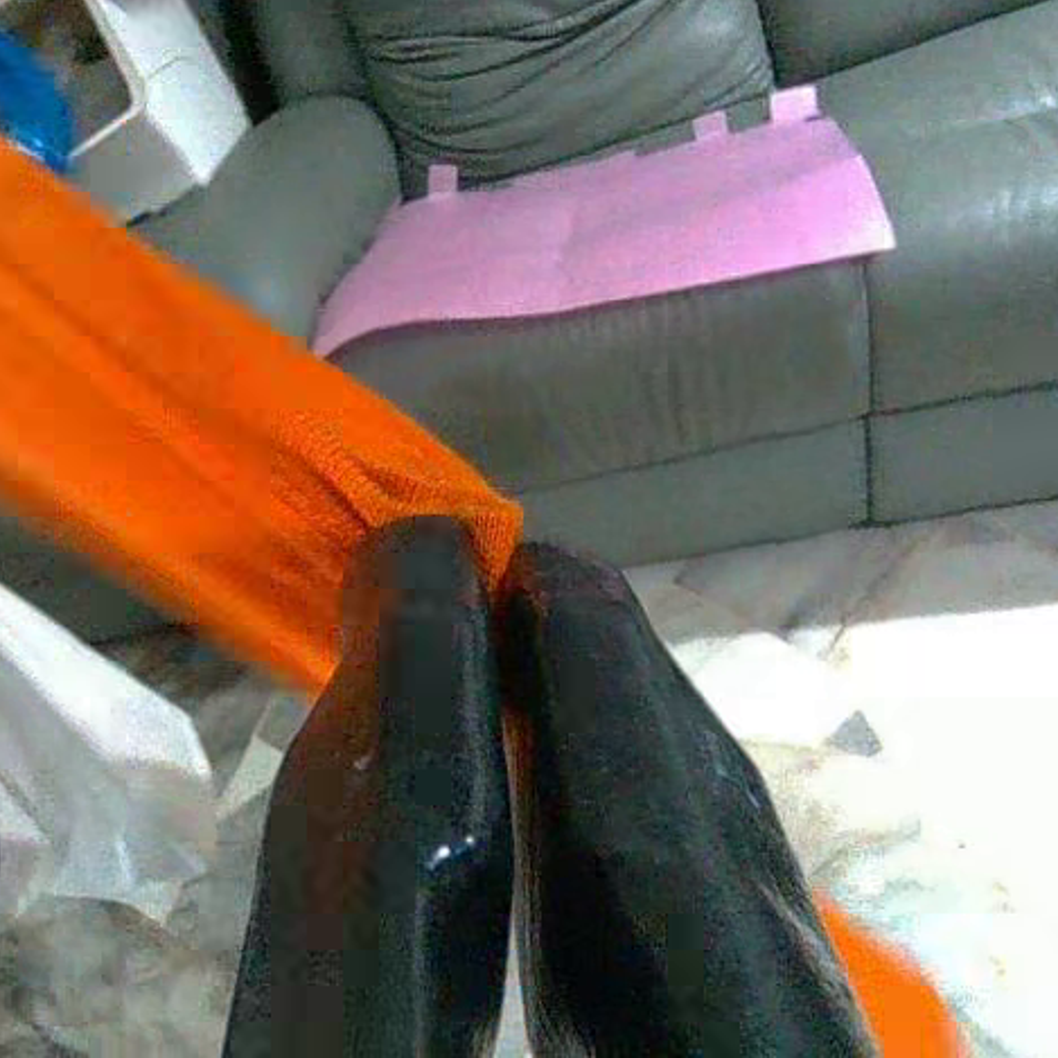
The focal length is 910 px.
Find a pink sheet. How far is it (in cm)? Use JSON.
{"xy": [641, 213], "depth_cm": 90.7}
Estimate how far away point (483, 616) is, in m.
0.08
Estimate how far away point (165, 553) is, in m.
0.11
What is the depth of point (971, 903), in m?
0.75
